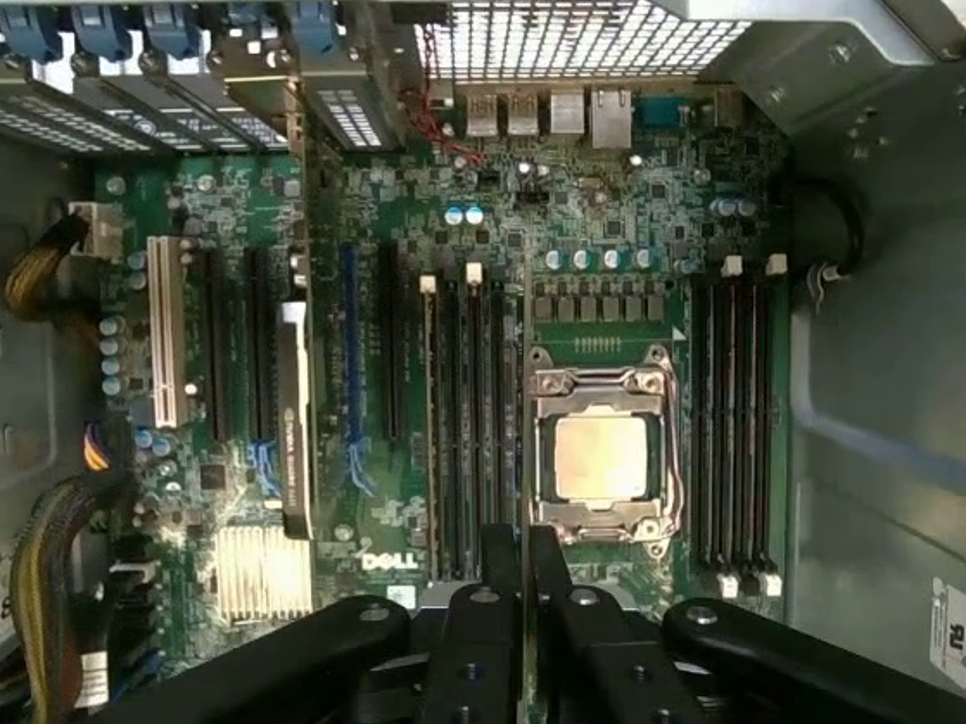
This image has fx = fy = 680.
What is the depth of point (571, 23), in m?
0.216
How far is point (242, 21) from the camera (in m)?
0.196
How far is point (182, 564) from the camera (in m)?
0.323
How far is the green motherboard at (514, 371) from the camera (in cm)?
31.7
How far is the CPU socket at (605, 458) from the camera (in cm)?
32.2
